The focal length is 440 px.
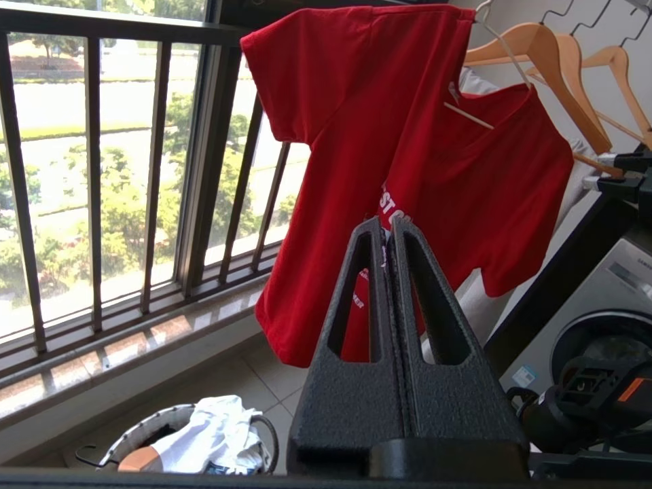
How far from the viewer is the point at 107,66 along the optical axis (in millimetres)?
809

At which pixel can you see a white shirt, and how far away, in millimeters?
[209, 435], 993 millimeters

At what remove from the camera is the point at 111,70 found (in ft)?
2.68

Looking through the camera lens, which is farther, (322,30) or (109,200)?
(109,200)

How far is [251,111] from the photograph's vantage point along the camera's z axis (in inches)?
44.34

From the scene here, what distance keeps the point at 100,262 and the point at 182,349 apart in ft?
1.22

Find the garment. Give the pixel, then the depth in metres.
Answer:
[400, 135], 0.652 metres

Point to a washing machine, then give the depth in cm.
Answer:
[644,320], 125.0 cm

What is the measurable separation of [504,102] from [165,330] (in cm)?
102.8

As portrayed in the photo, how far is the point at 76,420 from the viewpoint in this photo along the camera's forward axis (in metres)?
1.13

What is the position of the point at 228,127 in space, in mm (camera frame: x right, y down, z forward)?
(-233, -281, 1080)

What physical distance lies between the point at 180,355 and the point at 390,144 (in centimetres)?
92.5

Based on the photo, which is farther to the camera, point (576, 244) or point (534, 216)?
point (576, 244)

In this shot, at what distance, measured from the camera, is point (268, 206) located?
1.36 m

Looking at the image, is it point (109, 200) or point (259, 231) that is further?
point (259, 231)

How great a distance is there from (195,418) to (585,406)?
80.9cm

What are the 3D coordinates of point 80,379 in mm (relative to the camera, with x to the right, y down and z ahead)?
(-576, 317, 1062)

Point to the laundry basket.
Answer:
(138, 430)

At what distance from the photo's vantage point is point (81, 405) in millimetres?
1104

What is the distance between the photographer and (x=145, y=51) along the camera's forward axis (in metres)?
0.84

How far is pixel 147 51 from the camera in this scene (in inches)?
33.36
